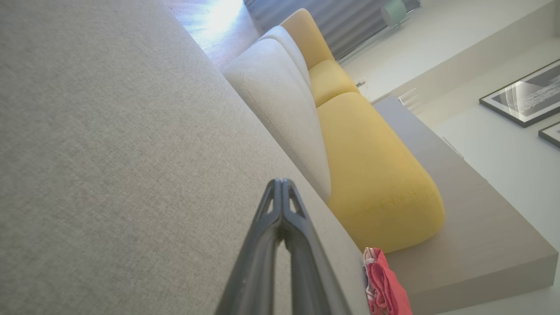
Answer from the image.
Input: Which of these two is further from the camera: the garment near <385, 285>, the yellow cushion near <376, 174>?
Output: yellow cushion
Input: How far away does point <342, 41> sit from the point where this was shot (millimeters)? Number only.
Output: 3299
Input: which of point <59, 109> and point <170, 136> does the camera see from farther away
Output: point <170, 136>
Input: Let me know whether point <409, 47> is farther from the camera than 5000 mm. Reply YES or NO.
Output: NO
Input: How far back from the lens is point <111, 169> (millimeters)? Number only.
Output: 149
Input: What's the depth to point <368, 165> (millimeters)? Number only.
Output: 892
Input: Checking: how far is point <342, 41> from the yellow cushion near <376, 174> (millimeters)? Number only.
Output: 3234
